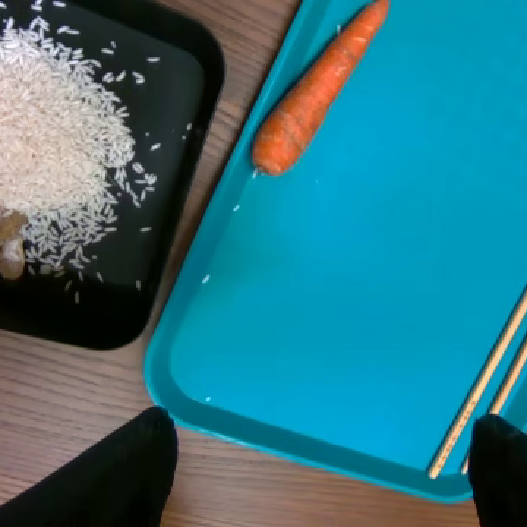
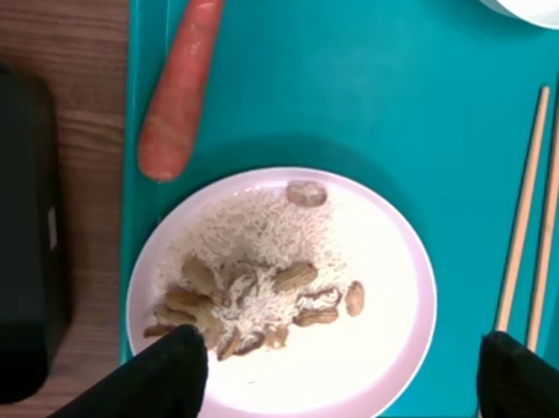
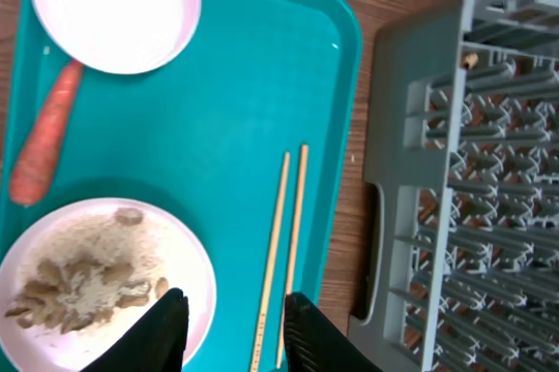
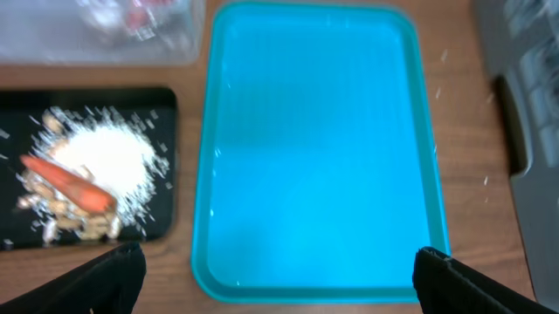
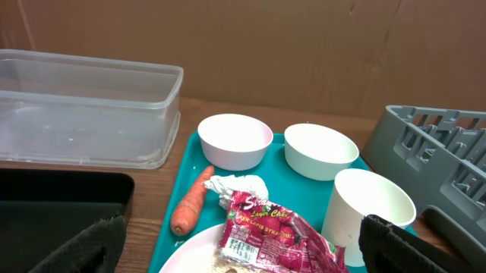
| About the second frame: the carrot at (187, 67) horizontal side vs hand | left |
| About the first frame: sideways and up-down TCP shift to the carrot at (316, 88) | left: 0 cm and up: 4 cm |
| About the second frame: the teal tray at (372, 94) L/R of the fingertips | right |
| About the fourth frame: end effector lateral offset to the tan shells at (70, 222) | left: 24 cm |
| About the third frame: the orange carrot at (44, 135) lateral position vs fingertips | left: 15 cm |
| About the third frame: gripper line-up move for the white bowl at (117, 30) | left: 10 cm and up: 7 cm |
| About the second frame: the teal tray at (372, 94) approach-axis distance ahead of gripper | 21 cm |
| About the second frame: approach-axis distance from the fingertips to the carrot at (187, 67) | 18 cm |
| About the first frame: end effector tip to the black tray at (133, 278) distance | 24 cm |
